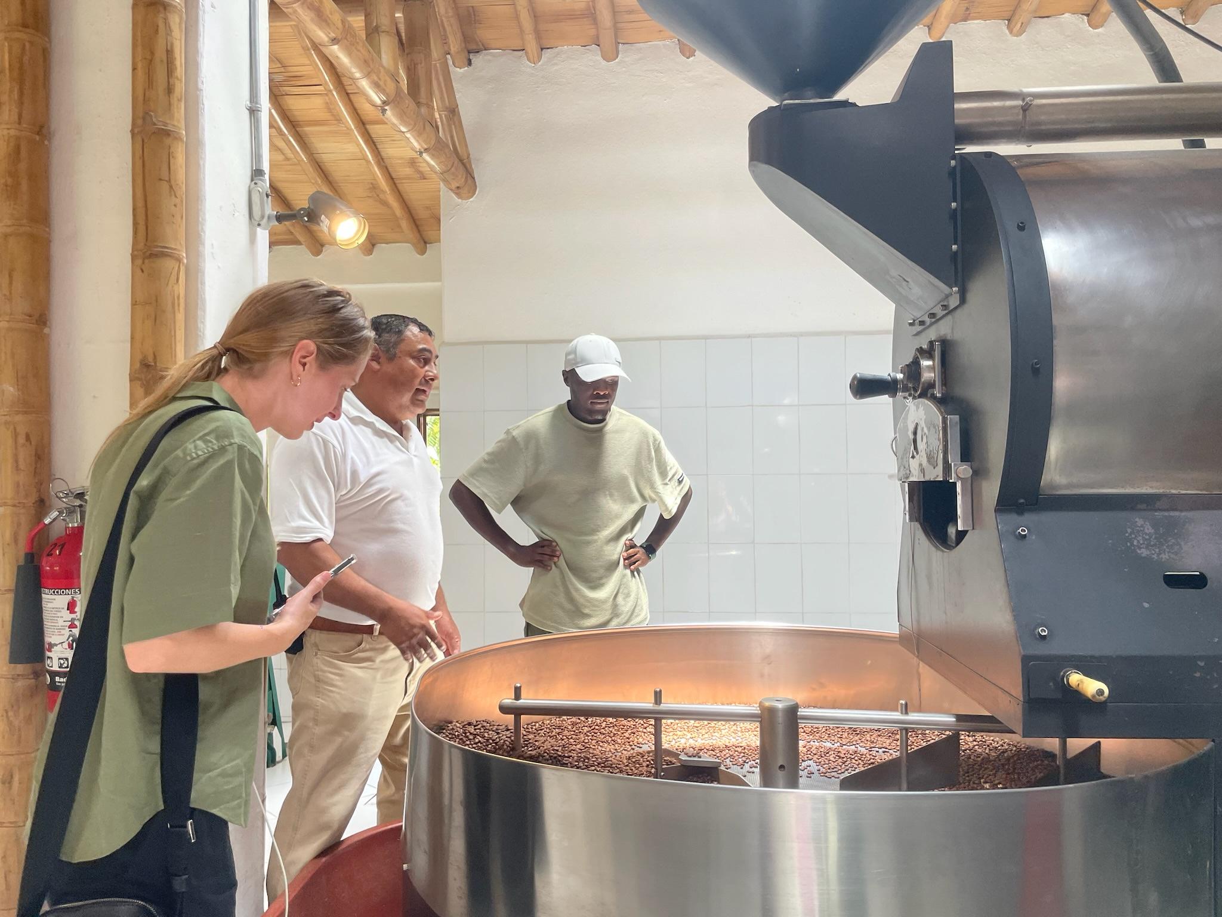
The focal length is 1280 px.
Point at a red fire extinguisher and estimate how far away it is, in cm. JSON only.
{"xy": [61, 592], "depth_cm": 284.9}
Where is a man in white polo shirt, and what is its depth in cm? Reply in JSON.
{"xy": [370, 599], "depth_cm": 282.6}
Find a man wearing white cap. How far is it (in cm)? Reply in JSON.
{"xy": [579, 498], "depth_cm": 369.2}
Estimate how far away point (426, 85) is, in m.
4.822
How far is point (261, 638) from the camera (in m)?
2.087
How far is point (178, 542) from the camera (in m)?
2.017
